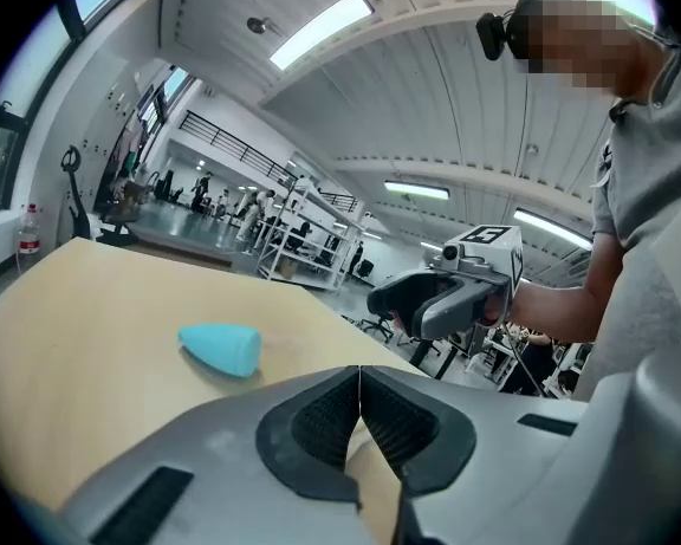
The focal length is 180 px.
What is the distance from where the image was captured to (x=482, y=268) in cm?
15.2

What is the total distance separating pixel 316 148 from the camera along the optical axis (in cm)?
316.3

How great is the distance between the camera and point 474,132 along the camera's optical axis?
1.362 m

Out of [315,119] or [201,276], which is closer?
[201,276]

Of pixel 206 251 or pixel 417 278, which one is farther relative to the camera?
pixel 206 251

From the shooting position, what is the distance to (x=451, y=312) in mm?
121

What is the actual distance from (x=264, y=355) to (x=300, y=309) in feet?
1.112

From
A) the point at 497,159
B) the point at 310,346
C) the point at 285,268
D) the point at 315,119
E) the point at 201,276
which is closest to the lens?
the point at 310,346

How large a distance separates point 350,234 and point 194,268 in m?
4.115

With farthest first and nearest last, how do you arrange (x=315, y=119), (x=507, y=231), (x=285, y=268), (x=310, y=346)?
(x=285, y=268) → (x=315, y=119) → (x=310, y=346) → (x=507, y=231)

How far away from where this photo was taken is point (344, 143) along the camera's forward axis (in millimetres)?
2798

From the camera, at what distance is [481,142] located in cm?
141.5

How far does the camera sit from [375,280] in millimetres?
5309

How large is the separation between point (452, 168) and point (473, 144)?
1.717 feet

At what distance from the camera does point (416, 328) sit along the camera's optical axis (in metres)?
0.120

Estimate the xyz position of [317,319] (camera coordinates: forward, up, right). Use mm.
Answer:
(650, -175, -87)

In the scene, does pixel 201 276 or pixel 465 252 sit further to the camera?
pixel 201 276

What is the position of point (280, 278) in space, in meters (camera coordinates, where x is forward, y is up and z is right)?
(3.242, -0.105, -1.102)

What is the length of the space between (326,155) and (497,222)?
363.1 cm

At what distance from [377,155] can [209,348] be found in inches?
133.18

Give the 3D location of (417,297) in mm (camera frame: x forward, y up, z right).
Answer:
(190, -28, 88)

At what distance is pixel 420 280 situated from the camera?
19.1 centimetres

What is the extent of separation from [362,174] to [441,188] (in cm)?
184.6
